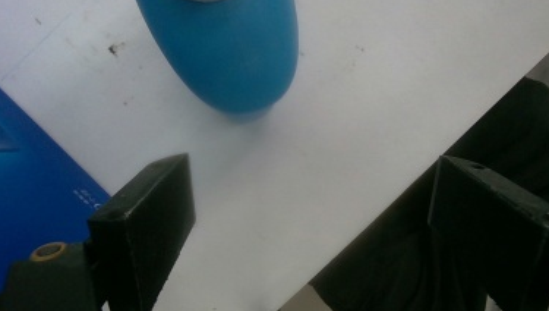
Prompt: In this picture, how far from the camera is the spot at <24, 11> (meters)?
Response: approx. 0.250 m

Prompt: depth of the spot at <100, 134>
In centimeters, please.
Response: approx. 26.2 cm

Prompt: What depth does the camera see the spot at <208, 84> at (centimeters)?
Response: approx. 11.2 cm

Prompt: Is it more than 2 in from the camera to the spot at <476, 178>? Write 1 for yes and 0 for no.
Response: 1

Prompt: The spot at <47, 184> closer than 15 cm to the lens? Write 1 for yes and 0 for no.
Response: 0

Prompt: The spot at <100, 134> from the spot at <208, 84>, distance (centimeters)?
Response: approx. 19.1 cm

